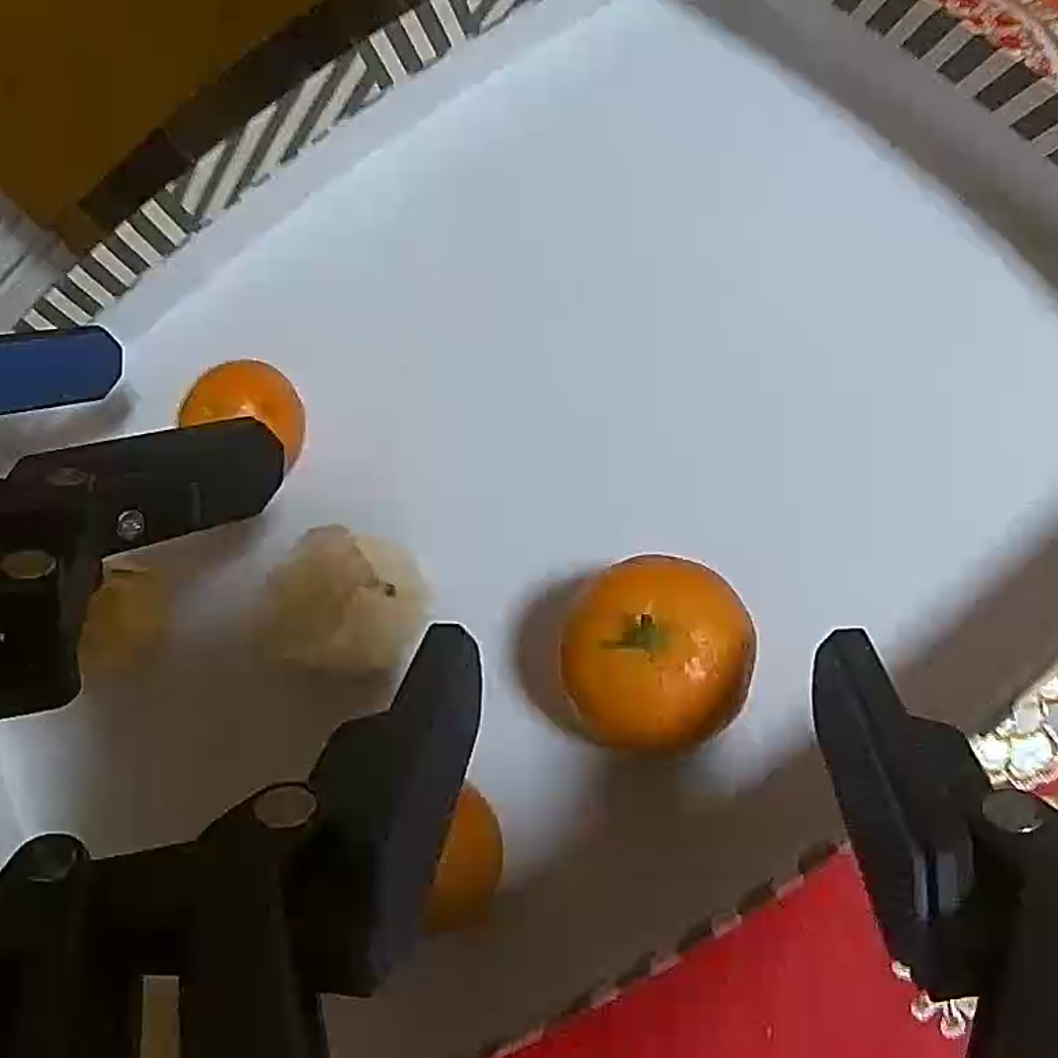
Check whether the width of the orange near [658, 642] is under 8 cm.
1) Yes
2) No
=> 1) Yes
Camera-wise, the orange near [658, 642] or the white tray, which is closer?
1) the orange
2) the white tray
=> 1) the orange
